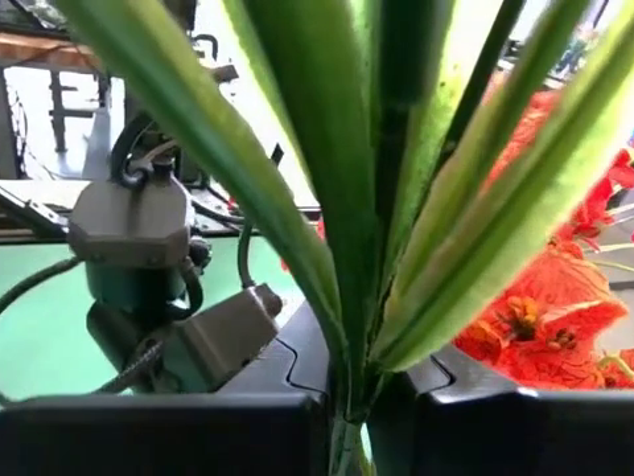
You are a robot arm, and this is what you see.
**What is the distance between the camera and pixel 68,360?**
40.6 cm.

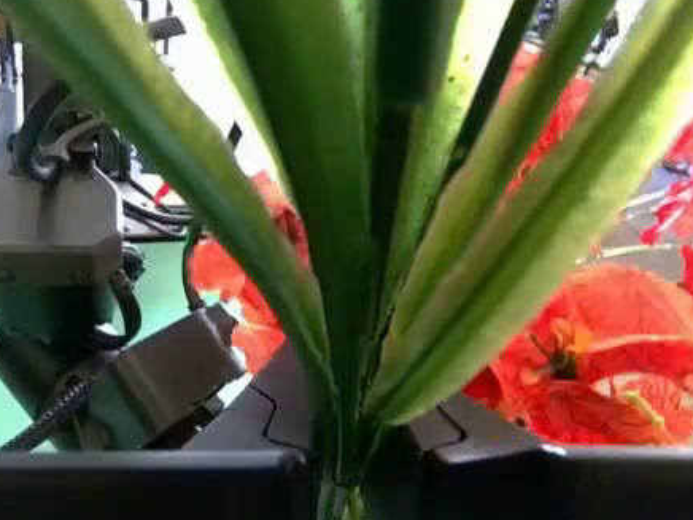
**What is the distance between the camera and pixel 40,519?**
3.3 cm.

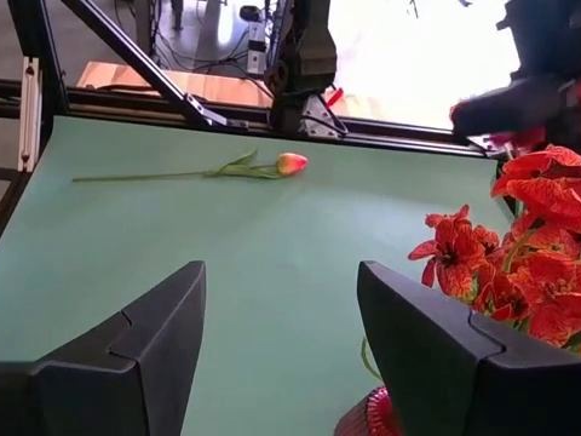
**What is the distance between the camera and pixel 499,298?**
15.2 cm.

